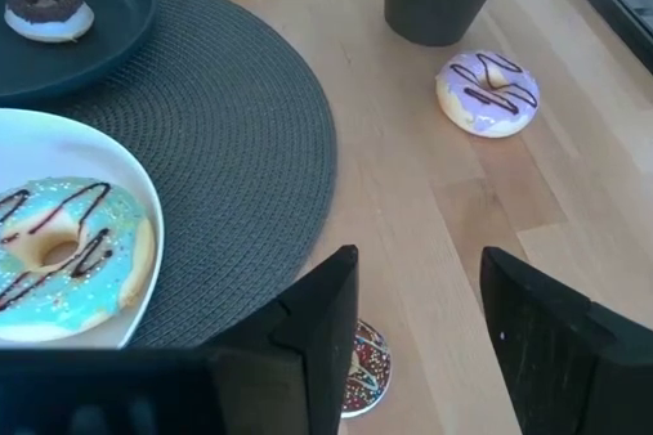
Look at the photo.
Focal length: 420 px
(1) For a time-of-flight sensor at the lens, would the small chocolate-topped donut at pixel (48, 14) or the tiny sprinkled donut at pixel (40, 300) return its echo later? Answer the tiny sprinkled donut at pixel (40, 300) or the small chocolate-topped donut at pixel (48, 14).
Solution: the small chocolate-topped donut
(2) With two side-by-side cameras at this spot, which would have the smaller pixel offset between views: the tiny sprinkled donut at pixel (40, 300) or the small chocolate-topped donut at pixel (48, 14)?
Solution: the small chocolate-topped donut
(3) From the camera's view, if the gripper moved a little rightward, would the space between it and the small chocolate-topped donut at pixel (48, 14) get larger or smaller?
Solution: larger
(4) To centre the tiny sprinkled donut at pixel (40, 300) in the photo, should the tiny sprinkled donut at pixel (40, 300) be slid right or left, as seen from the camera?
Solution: right
